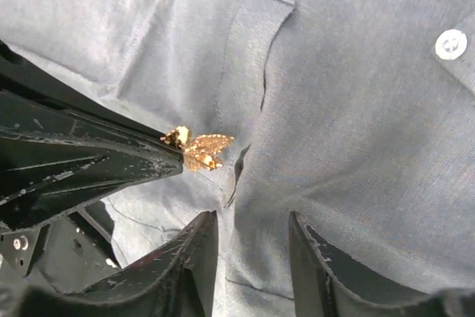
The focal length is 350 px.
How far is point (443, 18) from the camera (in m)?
0.150
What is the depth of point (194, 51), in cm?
19.6
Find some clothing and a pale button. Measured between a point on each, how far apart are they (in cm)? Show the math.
Clothing: at (428, 152), depth ≈ 15.8 cm
Pale button: at (452, 40), depth ≈ 14.8 cm
Gap across the image ≈ 4.8 cm
Depth gap = 15.8 - 14.8 = 1.0 cm
Straight-line distance = √(gap across the image² + depth gap²) = √(4.8² + 1.0²) = 4.9 cm
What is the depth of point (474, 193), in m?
0.150
